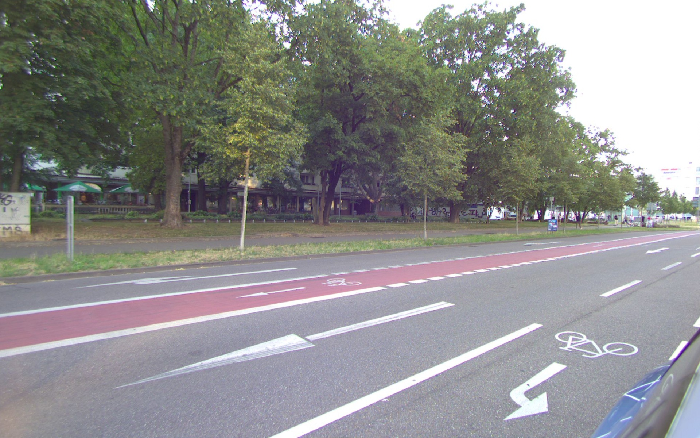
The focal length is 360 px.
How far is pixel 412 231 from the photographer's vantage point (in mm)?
24456

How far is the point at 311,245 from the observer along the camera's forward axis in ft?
49.2

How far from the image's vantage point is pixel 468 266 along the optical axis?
1030cm

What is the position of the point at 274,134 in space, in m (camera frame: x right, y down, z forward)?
(-2.22, -2.42, 11.35)

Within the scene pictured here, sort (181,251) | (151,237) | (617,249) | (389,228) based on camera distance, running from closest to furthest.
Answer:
(181,251)
(151,237)
(617,249)
(389,228)

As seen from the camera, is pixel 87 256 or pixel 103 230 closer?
pixel 87 256

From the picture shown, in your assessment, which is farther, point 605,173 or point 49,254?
point 605,173

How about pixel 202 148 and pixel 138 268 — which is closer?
pixel 138 268

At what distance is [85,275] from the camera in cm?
840

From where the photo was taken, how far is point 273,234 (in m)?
18.8

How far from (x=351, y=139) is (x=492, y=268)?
990 cm

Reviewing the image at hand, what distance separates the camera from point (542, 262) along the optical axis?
11.5 metres

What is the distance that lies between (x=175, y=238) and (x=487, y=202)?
88.9 feet

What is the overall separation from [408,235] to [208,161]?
12829 mm

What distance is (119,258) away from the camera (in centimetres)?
981

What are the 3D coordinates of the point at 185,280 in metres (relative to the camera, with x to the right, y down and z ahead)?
(-3.52, 1.39, 7.97)

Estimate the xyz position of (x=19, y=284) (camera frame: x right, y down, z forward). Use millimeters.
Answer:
(-6627, 1372, 7359)

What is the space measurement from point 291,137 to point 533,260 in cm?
922

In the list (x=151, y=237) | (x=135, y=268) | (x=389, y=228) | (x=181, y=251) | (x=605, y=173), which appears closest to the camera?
(x=135, y=268)

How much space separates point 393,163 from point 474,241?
22.5 ft

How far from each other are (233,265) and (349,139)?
29.5ft

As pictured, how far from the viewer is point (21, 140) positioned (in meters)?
11.7

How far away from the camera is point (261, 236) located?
1753cm
